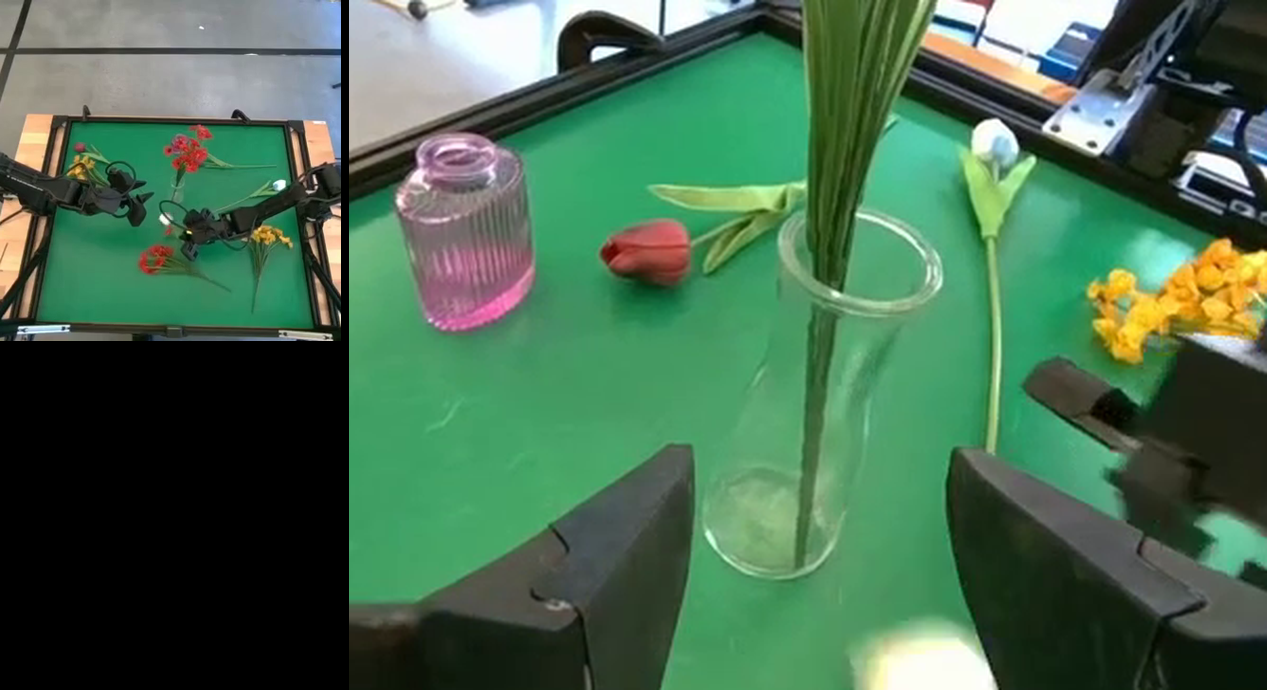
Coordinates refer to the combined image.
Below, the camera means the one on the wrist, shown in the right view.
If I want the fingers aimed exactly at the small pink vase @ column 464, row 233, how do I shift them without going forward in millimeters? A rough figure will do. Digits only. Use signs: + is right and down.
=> [-135, -9]
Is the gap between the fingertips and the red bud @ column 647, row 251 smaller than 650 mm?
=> yes
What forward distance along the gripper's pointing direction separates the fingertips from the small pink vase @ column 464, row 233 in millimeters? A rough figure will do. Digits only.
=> 203
